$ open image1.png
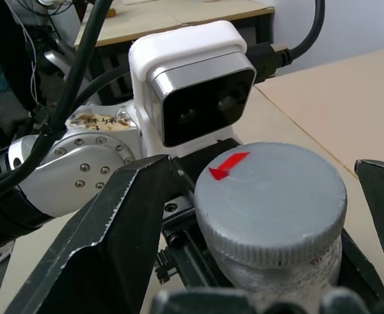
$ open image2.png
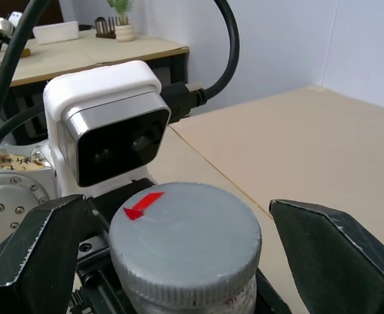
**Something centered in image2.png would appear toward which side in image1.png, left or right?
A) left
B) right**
B

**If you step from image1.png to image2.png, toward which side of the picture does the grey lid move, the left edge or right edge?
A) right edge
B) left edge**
B

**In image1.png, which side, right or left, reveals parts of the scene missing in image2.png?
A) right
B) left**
B

